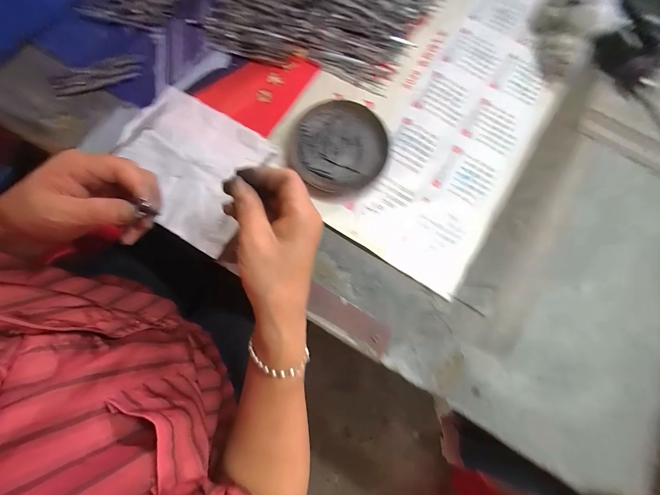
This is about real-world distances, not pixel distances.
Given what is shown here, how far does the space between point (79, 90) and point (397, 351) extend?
0.49 meters

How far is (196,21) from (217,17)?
0.03m

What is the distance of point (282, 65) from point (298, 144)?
0.12 metres

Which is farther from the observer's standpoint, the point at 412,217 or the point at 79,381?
the point at 412,217

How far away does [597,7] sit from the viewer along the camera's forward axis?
332 mm

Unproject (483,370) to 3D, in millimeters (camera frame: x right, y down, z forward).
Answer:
(160, 129, 301)

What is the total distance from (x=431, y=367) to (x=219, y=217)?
0.27 metres

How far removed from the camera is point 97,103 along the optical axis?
355mm

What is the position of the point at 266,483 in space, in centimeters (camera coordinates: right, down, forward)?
(-5.2, 19.4, 23.7)

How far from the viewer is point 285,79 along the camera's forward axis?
36.7 cm

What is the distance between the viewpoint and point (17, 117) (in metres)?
0.35

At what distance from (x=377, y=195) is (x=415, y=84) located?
164 mm

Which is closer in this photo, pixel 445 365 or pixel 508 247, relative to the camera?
pixel 445 365

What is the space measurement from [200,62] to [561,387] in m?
0.57

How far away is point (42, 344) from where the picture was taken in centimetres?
19.8

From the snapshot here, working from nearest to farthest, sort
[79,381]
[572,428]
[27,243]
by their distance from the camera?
[79,381] → [27,243] → [572,428]

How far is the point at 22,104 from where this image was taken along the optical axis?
350 millimetres

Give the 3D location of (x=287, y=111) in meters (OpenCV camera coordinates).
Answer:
(-0.053, -0.169, 0.359)

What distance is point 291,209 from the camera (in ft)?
0.70

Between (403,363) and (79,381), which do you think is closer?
(79,381)

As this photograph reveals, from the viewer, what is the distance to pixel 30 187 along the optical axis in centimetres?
21.5

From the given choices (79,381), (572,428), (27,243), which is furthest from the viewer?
(572,428)

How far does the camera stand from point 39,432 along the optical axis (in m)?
0.16
